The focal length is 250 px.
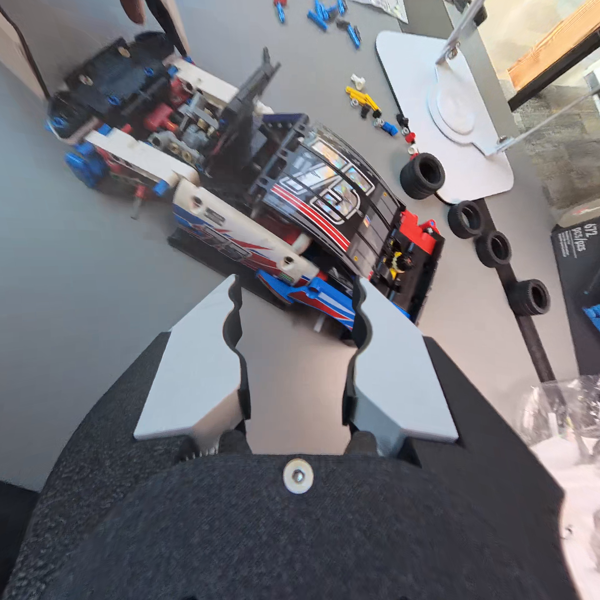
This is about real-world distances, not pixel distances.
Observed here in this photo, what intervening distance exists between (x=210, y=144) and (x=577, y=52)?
2066 mm

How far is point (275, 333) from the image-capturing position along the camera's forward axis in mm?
197

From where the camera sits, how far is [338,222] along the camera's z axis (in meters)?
0.151

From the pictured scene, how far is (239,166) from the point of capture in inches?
6.21

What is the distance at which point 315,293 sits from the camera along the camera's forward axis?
168 millimetres

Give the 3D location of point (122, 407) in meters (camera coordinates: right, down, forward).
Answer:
(-0.047, 0.028, 0.066)

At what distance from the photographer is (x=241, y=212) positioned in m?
0.156

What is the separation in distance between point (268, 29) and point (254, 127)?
17.1 centimetres

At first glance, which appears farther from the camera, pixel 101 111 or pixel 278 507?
pixel 101 111

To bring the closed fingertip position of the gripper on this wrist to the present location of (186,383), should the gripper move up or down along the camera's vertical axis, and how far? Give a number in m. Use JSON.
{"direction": "down", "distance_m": 0.039}

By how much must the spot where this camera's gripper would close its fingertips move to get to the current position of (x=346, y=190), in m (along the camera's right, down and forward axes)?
(0.029, -0.054, 0.004)

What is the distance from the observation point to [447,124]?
1.009 ft

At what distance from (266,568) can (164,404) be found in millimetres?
44

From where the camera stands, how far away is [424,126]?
0.984 feet

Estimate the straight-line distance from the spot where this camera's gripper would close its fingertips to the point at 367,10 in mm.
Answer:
379

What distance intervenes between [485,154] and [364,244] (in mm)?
305

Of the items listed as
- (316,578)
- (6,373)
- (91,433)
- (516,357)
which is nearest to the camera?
(316,578)

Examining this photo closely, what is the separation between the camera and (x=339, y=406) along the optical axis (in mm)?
205

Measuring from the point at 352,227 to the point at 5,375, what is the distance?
0.213 m

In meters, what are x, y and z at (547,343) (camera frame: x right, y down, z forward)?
(0.315, 0.055, 0.320)

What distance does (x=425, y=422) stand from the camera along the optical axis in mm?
63

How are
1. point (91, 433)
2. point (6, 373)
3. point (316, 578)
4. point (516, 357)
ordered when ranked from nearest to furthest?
1. point (316, 578)
2. point (91, 433)
3. point (6, 373)
4. point (516, 357)

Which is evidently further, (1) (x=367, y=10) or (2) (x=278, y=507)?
(1) (x=367, y=10)

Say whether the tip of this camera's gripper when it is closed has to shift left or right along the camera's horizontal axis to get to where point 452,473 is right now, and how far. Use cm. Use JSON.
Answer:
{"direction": "right", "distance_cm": 3.2}

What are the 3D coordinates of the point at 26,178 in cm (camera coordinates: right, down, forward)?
(-17.0, -7.6, 15.7)

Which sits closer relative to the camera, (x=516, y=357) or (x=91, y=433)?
(x=91, y=433)

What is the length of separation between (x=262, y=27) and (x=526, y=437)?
0.483m
